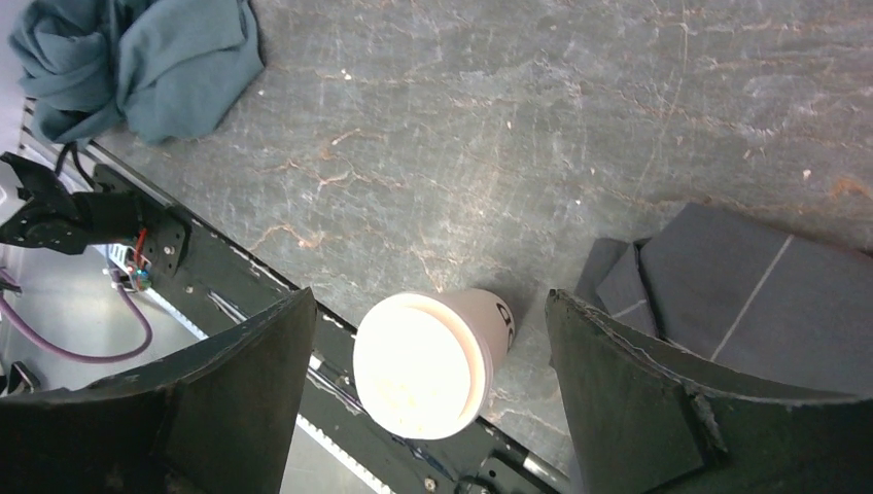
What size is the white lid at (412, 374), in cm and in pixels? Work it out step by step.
Actual span ≈ 7.9 cm
Opposite edges: (412, 309), (412, 437)
Span in pixels = 437 - 309 = 128 px
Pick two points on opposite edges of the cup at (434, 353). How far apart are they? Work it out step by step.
Actual span ≈ 8.4 cm
Opposite edges: (434, 294), (434, 438)
Span in pixels = 438 - 294 = 144 px
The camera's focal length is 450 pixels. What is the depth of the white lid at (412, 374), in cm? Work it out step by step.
Depth = focal length * actual span / span in pixels = 450 * 7.9 / 128 = 27.8 cm
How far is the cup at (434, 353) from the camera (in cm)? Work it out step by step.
Depth = focal length * actual span / span in pixels = 450 * 8.4 / 144 = 26.2 cm
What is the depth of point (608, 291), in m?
0.299
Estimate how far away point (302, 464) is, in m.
0.467
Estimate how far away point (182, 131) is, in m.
0.495
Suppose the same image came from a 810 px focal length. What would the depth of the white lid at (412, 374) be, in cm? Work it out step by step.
Depth = focal length * actual span / span in pixels = 810 * 7.9 / 128 = 50.0 cm
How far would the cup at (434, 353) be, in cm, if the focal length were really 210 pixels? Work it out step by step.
Depth = focal length * actual span / span in pixels = 210 * 8.4 / 144 = 12.2 cm
